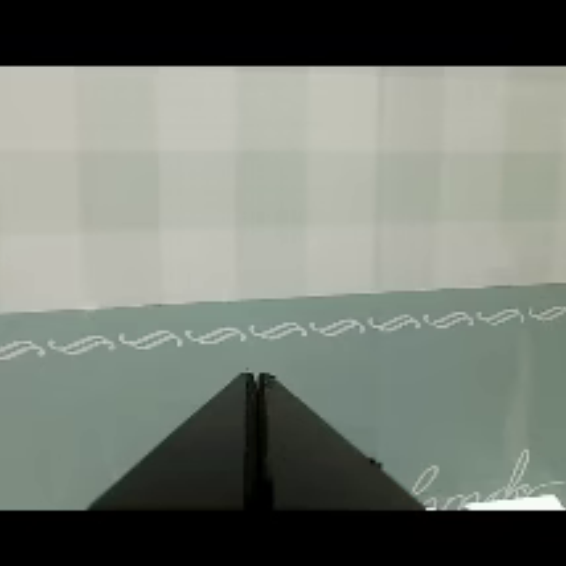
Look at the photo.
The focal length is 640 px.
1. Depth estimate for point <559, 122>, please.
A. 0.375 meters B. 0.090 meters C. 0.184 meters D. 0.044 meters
A. 0.375 meters
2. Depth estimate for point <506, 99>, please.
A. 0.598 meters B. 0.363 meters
B. 0.363 meters
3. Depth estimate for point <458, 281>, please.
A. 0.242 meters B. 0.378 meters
B. 0.378 meters
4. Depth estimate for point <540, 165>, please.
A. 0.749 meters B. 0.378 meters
B. 0.378 meters
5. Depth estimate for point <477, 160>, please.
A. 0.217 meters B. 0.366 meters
B. 0.366 meters
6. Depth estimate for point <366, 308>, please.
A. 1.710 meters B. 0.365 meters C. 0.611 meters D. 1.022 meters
B. 0.365 meters
